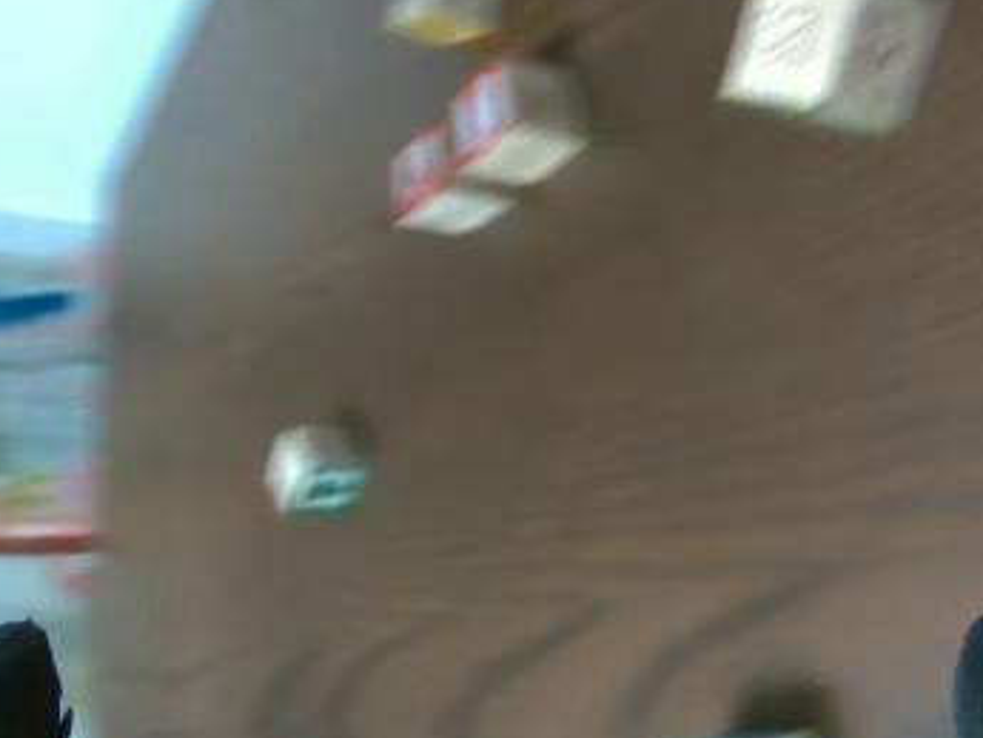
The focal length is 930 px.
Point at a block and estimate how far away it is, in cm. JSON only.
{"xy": [839, 29], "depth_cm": 19.3}
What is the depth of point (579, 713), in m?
0.290
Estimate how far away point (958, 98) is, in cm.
19.9
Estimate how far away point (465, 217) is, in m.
0.355
